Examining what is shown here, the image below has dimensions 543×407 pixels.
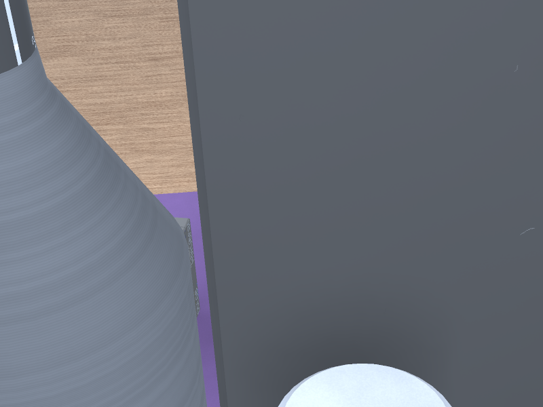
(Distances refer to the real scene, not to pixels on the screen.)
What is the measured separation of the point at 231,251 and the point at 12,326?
16.9 cm

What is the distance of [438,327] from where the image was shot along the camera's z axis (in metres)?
0.400

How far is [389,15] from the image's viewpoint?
31.3 centimetres

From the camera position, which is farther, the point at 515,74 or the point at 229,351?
the point at 229,351

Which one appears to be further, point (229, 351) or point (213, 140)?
point (229, 351)

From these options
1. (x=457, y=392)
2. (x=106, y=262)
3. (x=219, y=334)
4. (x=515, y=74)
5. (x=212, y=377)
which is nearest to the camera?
(x=106, y=262)

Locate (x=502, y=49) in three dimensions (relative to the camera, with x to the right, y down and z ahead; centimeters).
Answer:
(8.4, -5.6, 32.5)

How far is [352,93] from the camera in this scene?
329 mm

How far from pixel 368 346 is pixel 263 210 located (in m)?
0.090

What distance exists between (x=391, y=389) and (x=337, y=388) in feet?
0.072

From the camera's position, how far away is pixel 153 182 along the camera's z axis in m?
2.439

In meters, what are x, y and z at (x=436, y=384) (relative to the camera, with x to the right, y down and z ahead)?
(0.077, 0.085, 0.420)

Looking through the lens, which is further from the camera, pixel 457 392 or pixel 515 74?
pixel 457 392

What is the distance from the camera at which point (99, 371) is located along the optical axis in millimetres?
210

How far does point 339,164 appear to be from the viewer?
346 millimetres

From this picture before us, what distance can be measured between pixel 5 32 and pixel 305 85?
0.152 meters

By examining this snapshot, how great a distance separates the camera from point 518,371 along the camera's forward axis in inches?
16.54

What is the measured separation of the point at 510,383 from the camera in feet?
1.392

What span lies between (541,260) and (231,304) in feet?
0.438

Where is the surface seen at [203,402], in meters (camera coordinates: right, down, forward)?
(-0.020, 0.059, 0.265)

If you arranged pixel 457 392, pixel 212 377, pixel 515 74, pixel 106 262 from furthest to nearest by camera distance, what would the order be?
pixel 212 377
pixel 457 392
pixel 515 74
pixel 106 262

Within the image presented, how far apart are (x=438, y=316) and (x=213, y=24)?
0.555 ft

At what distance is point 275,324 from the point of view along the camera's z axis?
0.390 meters
